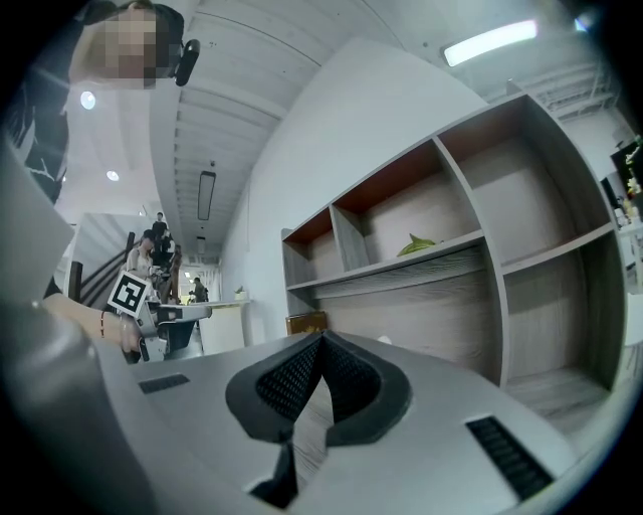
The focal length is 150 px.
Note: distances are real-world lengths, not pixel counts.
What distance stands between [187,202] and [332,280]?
3.299 metres

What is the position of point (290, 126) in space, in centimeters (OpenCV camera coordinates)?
(-27.8, -114.7, 108.6)

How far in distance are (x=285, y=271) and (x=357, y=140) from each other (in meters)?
0.629

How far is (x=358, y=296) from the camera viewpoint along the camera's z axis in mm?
495

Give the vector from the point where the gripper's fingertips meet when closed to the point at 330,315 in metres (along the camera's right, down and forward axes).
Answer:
(0.038, 0.185, 0.483)

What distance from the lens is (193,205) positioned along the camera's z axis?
2.339m

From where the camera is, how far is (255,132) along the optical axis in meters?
1.456

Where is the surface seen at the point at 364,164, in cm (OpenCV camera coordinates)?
(15.8, -34.7, 51.4)

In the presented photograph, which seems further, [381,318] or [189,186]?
[189,186]

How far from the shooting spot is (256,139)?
155.4 cm

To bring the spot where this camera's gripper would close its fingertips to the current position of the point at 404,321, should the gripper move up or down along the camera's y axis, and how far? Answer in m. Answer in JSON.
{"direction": "down", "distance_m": 0.128}

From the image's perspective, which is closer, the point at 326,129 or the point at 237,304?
the point at 326,129

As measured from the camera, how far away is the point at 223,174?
192.4 centimetres

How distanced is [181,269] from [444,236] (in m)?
6.034

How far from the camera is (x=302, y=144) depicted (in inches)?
34.55

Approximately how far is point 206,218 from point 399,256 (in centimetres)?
308.3

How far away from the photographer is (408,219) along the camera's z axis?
15.20 inches

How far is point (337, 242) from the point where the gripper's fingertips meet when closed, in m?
0.313

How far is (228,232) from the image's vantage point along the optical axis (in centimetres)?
311.5

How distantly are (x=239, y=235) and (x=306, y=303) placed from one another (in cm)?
191.0

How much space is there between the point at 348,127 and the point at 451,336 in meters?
0.877

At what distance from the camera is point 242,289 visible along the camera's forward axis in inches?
63.14

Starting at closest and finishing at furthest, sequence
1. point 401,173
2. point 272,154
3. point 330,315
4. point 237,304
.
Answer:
1. point 401,173
2. point 330,315
3. point 237,304
4. point 272,154

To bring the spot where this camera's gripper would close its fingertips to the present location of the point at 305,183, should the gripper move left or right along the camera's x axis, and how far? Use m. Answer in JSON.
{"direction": "left", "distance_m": 0.086}

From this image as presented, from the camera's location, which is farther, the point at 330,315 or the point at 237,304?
the point at 237,304

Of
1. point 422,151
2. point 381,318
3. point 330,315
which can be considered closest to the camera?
point 422,151

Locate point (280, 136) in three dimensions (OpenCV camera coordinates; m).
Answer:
(-0.405, -1.171, 1.230)
